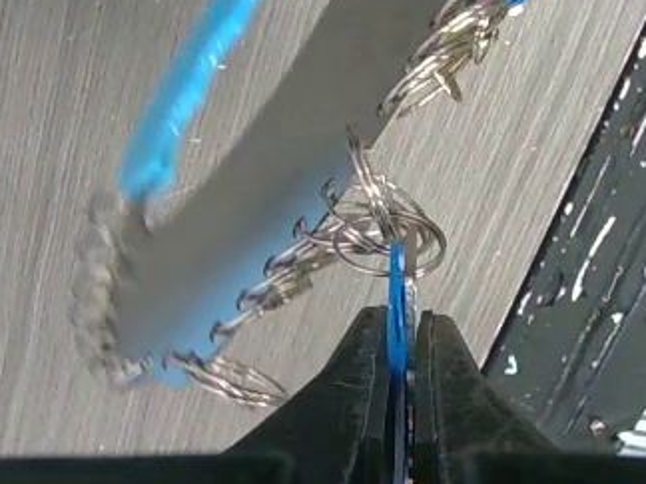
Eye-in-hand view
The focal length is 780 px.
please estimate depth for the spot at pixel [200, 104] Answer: 34.4 cm
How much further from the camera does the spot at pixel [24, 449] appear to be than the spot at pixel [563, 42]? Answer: 7.3 cm
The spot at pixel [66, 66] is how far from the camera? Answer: 33.3 cm
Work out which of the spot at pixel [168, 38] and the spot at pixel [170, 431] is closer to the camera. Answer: the spot at pixel [168, 38]
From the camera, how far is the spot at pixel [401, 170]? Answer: 36.4 cm
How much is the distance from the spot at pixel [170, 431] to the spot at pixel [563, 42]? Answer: 27.6 cm
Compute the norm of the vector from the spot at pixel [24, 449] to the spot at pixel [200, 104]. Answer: 20.5 cm
